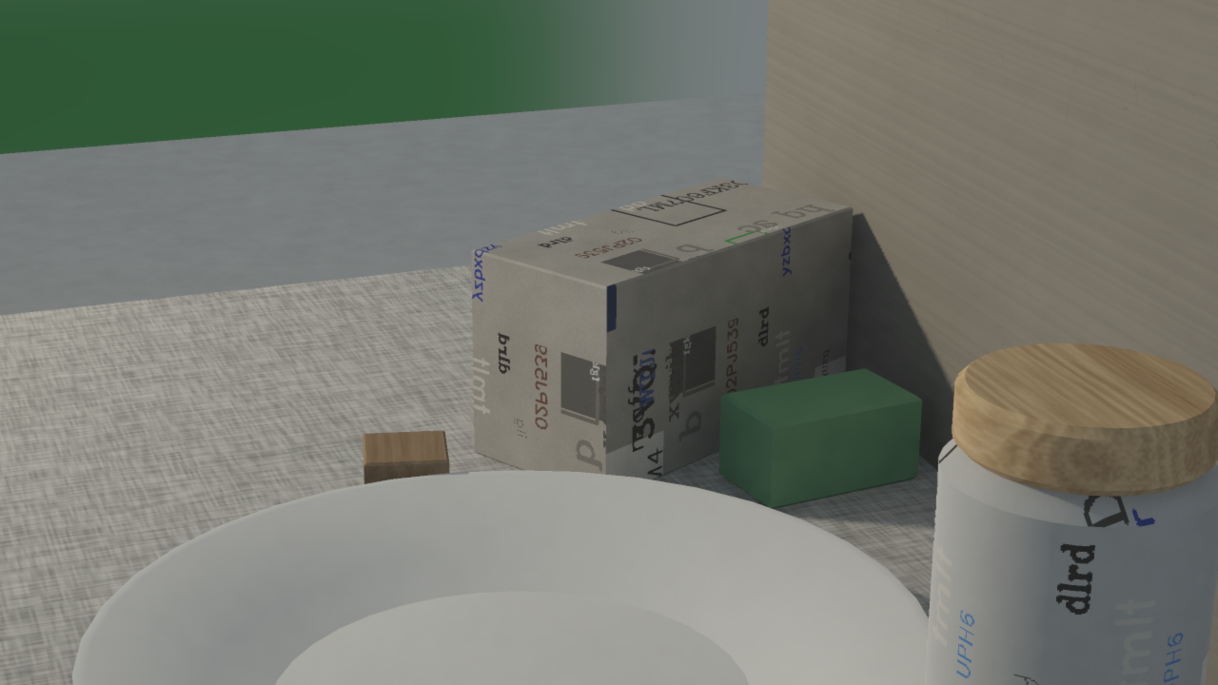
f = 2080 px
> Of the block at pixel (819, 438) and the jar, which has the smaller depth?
The jar.
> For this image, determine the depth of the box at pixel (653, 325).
27 inches.
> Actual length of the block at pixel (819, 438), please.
3 inches.
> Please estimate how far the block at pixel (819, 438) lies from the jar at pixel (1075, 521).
10 inches.
